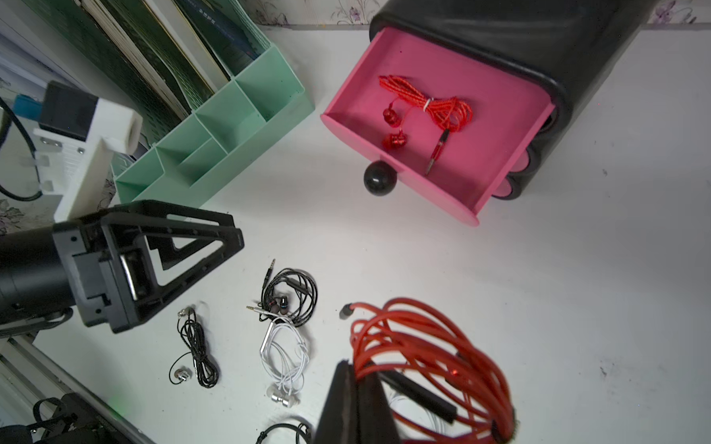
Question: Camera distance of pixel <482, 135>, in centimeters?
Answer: 24.0

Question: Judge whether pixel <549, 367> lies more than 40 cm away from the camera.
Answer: No

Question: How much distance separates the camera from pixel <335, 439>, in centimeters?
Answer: 6.3

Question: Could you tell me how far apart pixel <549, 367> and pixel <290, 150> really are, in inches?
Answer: 17.3

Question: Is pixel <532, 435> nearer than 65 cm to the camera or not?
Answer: Yes

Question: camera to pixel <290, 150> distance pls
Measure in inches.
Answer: 18.0

